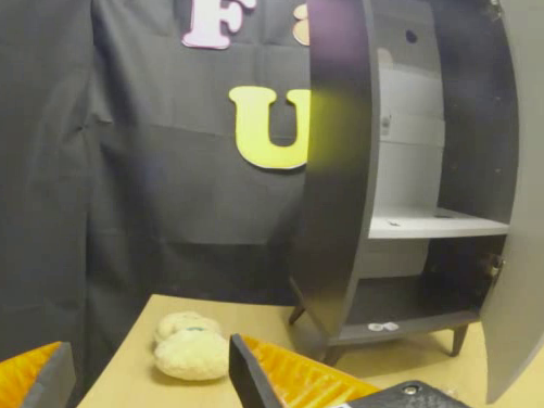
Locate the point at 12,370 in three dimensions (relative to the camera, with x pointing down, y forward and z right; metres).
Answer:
(0.074, 0.086, -0.083)

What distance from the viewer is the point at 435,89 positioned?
429 mm

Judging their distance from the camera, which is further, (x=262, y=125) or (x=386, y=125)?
(x=262, y=125)

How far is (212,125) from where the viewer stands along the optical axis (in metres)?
0.883

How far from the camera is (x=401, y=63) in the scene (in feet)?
1.343

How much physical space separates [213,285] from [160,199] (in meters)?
0.306

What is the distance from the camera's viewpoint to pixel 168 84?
2.744 feet

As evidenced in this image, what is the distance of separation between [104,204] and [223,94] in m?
0.456

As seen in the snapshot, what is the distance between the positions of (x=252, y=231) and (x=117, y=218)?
0.352 metres

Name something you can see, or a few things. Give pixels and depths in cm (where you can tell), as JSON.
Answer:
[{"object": "cabinet", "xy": [406, 137], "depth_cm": 43.2}, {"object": "pale plush toy", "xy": [191, 348]}]

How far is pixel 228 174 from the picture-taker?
87.2 centimetres

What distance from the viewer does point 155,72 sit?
2.697 feet

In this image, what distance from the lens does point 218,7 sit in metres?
0.851

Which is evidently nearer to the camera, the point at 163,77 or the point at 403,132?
the point at 403,132

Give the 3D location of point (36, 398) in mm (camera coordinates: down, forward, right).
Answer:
(76, 76, -65)

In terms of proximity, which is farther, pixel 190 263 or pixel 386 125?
pixel 190 263

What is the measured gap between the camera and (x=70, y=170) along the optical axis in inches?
29.92

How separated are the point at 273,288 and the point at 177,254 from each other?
29.2 cm
